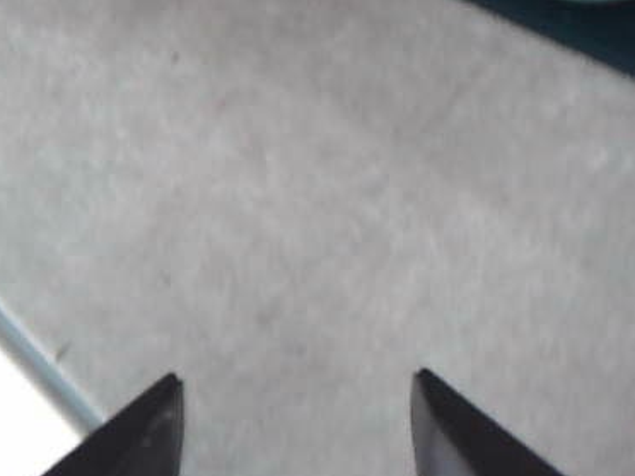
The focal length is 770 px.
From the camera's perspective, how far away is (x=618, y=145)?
1.020 ft

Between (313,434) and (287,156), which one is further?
(287,156)

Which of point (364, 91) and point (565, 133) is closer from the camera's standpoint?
point (565, 133)

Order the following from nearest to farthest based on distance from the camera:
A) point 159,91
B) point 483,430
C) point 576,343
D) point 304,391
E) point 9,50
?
point 483,430 < point 576,343 < point 304,391 < point 159,91 < point 9,50

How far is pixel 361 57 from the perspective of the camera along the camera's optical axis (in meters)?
0.363

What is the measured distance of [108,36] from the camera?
41.8 centimetres

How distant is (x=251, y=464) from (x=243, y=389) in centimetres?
3.0

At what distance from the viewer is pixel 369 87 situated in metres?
0.355

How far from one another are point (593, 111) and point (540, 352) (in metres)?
0.102

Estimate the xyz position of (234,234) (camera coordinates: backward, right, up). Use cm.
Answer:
(-35.1, -3.8, 0.2)

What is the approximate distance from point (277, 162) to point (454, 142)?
0.082 metres

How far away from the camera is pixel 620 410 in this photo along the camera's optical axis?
27.9 cm

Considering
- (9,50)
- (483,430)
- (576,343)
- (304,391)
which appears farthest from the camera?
(9,50)

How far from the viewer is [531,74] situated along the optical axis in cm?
33.3

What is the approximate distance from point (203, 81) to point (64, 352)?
0.490 ft

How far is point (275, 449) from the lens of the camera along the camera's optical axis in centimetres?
31.2

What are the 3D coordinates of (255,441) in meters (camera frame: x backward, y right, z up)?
(-0.317, -0.026, -0.083)

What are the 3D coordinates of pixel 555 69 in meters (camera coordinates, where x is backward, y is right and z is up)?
(-0.331, 0.102, 0.072)

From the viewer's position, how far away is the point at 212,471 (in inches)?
12.50

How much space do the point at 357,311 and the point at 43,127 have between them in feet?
0.684

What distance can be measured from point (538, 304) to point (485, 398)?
0.041 metres

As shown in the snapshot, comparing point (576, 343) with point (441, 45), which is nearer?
point (576, 343)

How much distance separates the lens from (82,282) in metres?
0.369
